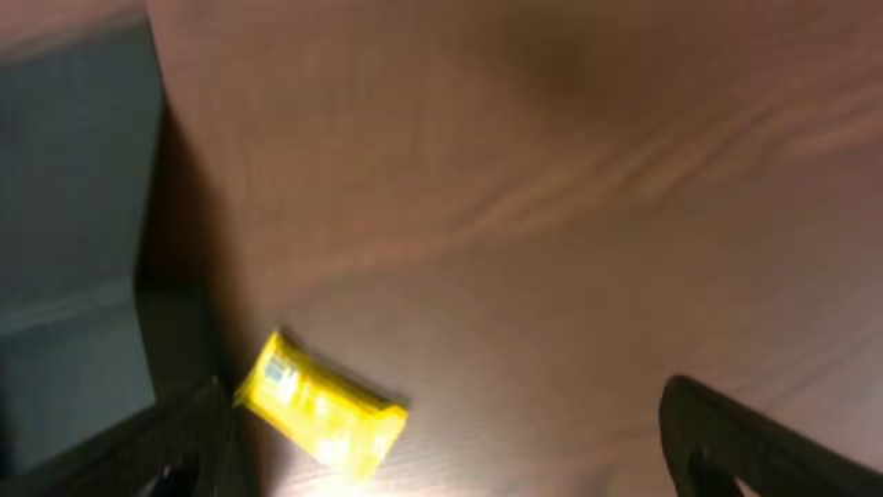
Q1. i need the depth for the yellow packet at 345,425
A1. Roughly 32.1 centimetres from the viewpoint.

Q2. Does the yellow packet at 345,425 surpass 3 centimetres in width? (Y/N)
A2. Y.

